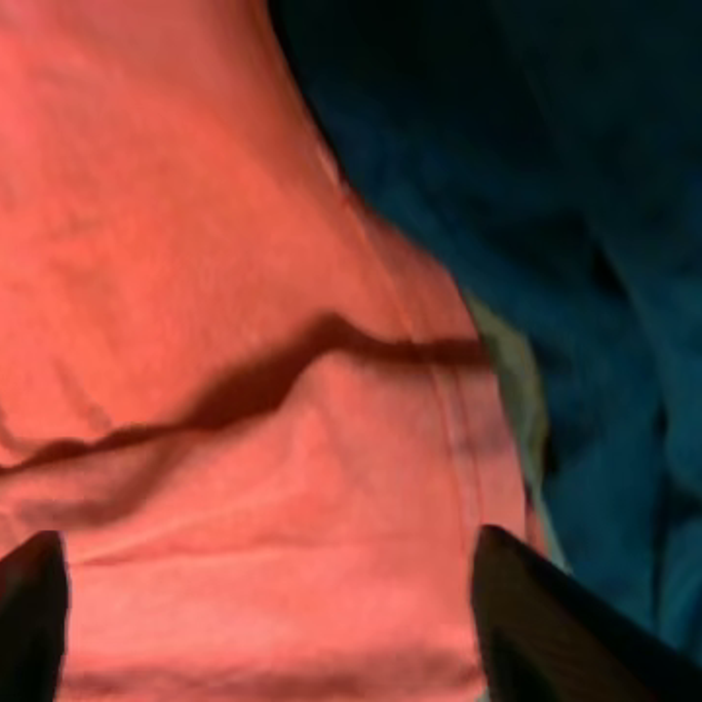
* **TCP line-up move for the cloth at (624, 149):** 3.3 inches right; 2.1 inches up
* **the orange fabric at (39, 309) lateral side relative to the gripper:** left
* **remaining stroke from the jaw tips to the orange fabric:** 4.8 inches
